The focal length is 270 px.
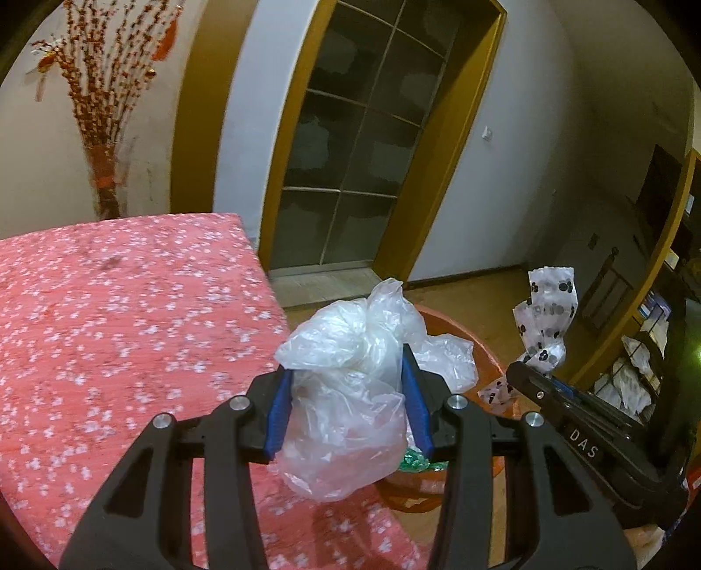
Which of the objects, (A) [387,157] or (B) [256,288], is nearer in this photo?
(B) [256,288]

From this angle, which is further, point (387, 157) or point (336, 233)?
point (336, 233)

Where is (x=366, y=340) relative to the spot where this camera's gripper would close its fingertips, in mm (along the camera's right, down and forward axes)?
(8, -13, -22)

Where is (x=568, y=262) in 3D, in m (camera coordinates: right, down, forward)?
(3.459, -0.389, 3.182)

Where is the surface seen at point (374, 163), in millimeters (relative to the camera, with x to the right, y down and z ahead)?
(151, -712, 1433)

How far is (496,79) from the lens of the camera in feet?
3.461

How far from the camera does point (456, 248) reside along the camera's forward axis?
76.32 inches

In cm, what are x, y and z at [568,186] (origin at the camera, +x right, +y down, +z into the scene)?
(314.1, -144.0, 267.3)

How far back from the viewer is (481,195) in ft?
5.543

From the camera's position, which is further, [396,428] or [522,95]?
[522,95]

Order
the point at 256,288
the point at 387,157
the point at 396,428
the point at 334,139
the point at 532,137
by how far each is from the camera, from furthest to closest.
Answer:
1. the point at 532,137
2. the point at 387,157
3. the point at 334,139
4. the point at 256,288
5. the point at 396,428

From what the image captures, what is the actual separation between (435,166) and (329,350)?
1570 mm

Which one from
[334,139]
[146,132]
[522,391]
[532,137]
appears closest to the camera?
[522,391]

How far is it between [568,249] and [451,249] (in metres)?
3.006

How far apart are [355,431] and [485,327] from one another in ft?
6.661

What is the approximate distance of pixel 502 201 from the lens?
1902 millimetres

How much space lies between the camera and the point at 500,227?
85.31 inches

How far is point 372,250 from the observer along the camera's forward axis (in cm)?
189.6

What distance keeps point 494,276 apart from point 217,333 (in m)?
2.995

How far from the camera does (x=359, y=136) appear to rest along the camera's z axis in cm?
127.1

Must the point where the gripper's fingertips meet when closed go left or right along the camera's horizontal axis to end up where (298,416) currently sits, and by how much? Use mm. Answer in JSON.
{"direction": "left", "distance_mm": 20}

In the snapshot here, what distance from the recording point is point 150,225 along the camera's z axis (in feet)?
1.186

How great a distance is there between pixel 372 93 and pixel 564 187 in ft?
10.549

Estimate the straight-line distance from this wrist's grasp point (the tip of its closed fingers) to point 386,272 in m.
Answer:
1.766

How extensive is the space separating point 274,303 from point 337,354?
0.759 ft

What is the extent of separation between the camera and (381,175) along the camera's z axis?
1514 millimetres

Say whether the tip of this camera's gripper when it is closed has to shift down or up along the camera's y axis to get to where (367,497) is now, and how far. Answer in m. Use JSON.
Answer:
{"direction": "down", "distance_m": 0.127}
